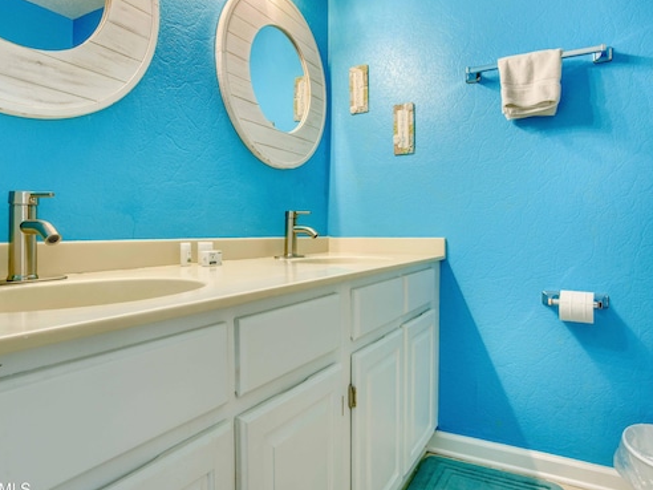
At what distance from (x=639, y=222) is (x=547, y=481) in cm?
102

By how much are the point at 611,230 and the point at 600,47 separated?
2.12 ft

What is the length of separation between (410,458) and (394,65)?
161 cm

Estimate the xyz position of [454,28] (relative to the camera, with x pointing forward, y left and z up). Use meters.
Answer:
(1.71, -0.54, 0.92)

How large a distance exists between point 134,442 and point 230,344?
0.20 meters

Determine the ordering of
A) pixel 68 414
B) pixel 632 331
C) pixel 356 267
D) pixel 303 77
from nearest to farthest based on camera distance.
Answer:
pixel 68 414 < pixel 356 267 < pixel 632 331 < pixel 303 77

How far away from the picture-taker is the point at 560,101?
1.53 metres

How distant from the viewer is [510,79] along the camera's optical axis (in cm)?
153

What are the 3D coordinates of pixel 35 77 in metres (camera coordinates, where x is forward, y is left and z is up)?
(0.94, 0.66, 0.38)

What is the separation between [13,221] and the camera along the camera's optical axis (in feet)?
2.90

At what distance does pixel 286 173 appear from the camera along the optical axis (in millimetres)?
1749

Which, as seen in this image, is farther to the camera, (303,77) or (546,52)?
(303,77)

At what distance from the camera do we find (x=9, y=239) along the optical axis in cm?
89

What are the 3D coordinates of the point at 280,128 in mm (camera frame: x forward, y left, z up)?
(1702, 188, 484)

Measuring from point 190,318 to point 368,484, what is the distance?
0.82 metres

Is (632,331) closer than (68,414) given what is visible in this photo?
No

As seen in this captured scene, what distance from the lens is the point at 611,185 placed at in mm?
1463

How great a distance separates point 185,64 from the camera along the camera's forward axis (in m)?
1.29

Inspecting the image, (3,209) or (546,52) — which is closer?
(3,209)

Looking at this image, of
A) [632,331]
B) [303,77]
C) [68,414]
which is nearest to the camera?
[68,414]

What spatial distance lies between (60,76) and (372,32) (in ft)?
4.55

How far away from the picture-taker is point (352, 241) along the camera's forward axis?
1.98 meters

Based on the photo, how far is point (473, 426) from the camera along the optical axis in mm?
1739
